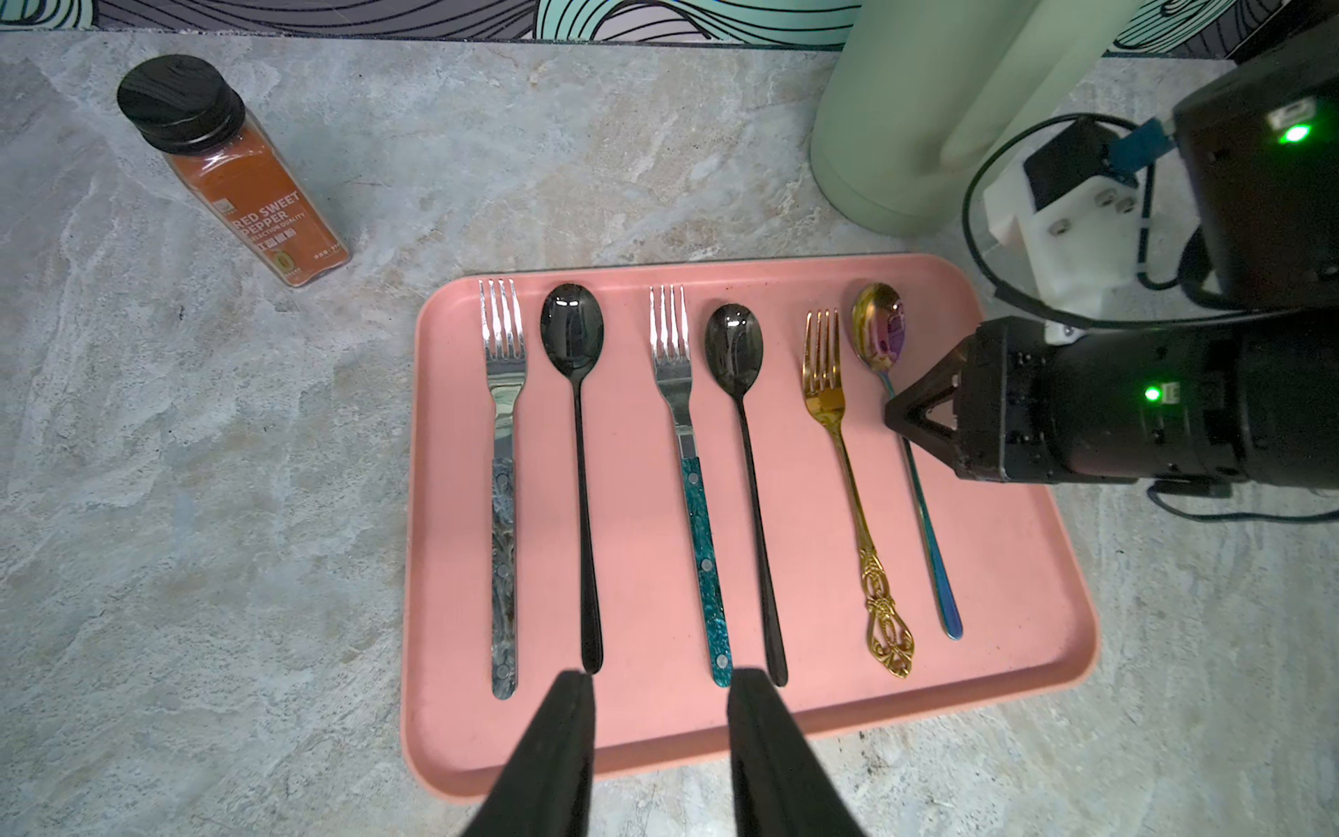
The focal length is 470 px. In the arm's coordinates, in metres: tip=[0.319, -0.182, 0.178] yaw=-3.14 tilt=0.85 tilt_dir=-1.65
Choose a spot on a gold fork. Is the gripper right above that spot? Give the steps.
Gold fork: pixel (890, 640)
Spot straight below the gripper: (634, 646)
Gap right in the picture ≈ 0.143 m
Gap up in the picture ≈ 0.002 m
Picture right, in the arm's axes = (cos(yaw), sin(yaw)) = (cos(-3.14), sin(-3.14)) = (-1.000, -0.002)
Picture up, in the arm's axes = (-sin(yaw), cos(yaw)) = (0.002, -1.000)
Move = gap right * picture right + gap up * picture up = 0.143 * (-1.000, -0.002) + 0.002 * (0.002, -1.000) = (-0.143, -0.002) m
Goal = tip + move = (0.319, -0.182) + (-0.143, -0.002) = (0.176, -0.184) m
Length of the move = sqrt((-0.143)^2 + (-0.002)^2) = 0.143 m
Lined up (within 0.02 m)? 0.143 >= 0.02, so no
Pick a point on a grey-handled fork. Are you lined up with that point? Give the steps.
Grey-handled fork: pixel (504, 335)
Spot straight below the gripper: (634, 646)
Gap right in the picture ≈ -0.087 m
Gap up in the picture ≈ 0.169 m
Picture right, in the arm's axes = (cos(yaw), sin(yaw)) = (cos(-3.14), sin(-3.14)) = (-1.000, -0.002)
Picture up, in the arm's axes = (-sin(yaw), cos(yaw)) = (0.002, -1.000)
Move = gap right * picture right + gap up * picture up = -0.087 * (-1.000, -0.002) + 0.169 * (0.002, -1.000) = (0.087, -0.169) m
Goal = tip + move = (0.319, -0.182) + (0.087, -0.169) = (0.406, -0.351) m
Length of the move = sqrt(0.087^2 + (-0.169)^2) = 0.190 m
Lined up (within 0.02 m)? 0.190 >= 0.02, so no
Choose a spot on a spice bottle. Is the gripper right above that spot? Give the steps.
Spice bottle: pixel (192, 117)
Spot straight below the gripper: (634, 646)
Gap right in the picture ≈ -0.207 m
Gap up in the picture ≈ 0.209 m
Picture right, in the arm's axes = (cos(yaw), sin(yaw)) = (cos(-3.14), sin(-3.14)) = (-1.000, -0.002)
Picture up, in the arm's axes = (-sin(yaw), cos(yaw)) = (0.002, -1.000)
Move = gap right * picture right + gap up * picture up = -0.207 * (-1.000, -0.002) + 0.209 * (0.002, -1.000) = (0.207, -0.209) m
Goal = tip + move = (0.319, -0.182) + (0.207, -0.209) = (0.526, -0.391) m
Length of the move = sqrt(0.207^2 + (-0.209)^2) = 0.294 m
Lined up (within 0.02 m)? 0.294 >= 0.02, so no
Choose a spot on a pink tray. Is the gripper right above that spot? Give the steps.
Pink tray: pixel (1025, 649)
Spot straight below the gripper: (634, 646)
Gap right in the picture ≈ 0.225 m
Gap up in the picture ≈ -0.003 m
Picture right, in the arm's axes = (cos(yaw), sin(yaw)) = (cos(-3.14), sin(-3.14)) = (-1.000, -0.002)
Picture up, in the arm's axes = (-sin(yaw), cos(yaw)) = (0.002, -1.000)
Move = gap right * picture right + gap up * picture up = 0.225 * (-1.000, -0.002) + (-0.003) * (0.002, -1.000) = (-0.225, 0.003) m
Goal = tip + move = (0.319, -0.182) + (-0.225, 0.003) = (0.094, -0.179) m
Length of the move = sqrt((-0.225)^2 + 0.003^2) = 0.225 m
Lined up (within 0.02 m)? 0.225 >= 0.02, so no
